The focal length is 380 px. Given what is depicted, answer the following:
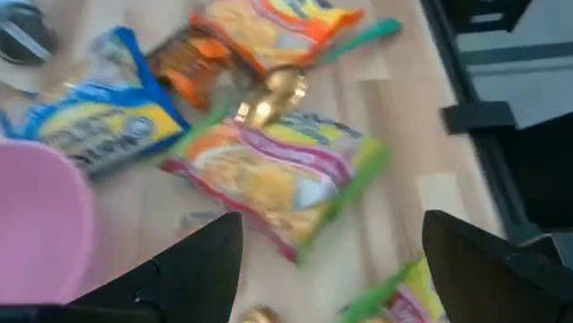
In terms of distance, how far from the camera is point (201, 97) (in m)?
0.323

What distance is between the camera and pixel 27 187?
0.889 ft

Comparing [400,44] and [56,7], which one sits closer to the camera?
[400,44]

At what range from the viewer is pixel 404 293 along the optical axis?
0.224 metres

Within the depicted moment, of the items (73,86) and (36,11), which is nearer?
(73,86)

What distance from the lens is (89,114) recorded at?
29.6 centimetres

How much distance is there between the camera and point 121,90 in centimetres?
31.5

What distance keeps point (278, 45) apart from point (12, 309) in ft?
1.065

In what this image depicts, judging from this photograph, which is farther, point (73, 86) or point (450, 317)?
point (73, 86)

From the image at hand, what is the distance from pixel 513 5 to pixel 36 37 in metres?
0.622

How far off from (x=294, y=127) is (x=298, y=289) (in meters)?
0.117

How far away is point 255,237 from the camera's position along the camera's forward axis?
0.932 feet

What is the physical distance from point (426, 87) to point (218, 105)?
7.34 inches

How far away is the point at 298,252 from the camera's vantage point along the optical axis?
0.240 metres

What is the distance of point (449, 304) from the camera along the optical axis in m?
0.090

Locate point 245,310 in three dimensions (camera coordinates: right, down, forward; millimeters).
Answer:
(-28, 102, 259)

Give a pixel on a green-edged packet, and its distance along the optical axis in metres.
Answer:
(277,177), 0.253 metres

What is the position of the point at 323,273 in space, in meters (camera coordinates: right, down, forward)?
(0.026, 0.080, 0.268)
